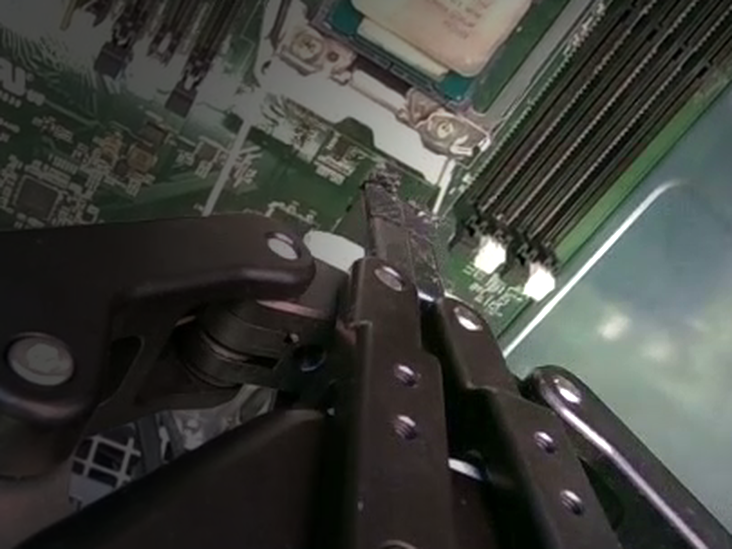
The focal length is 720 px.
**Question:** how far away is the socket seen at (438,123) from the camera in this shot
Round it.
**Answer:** 0.21 metres.

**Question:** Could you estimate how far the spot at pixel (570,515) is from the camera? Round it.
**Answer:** 0.08 metres.

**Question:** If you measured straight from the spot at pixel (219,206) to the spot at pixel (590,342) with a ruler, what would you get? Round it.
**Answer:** 0.12 metres.

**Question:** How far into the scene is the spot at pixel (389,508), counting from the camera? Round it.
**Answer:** 0.07 metres.

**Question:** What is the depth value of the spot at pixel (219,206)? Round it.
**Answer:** 0.23 metres.

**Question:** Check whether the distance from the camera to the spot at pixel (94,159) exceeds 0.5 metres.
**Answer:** No.

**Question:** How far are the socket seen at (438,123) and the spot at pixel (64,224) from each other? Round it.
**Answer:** 0.12 metres.

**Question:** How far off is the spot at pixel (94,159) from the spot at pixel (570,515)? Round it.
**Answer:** 0.18 metres.

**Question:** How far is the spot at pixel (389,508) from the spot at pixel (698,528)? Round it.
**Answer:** 0.06 metres.

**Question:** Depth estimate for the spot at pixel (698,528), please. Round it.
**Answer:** 0.10 metres.

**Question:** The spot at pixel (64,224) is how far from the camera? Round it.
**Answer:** 0.23 metres.

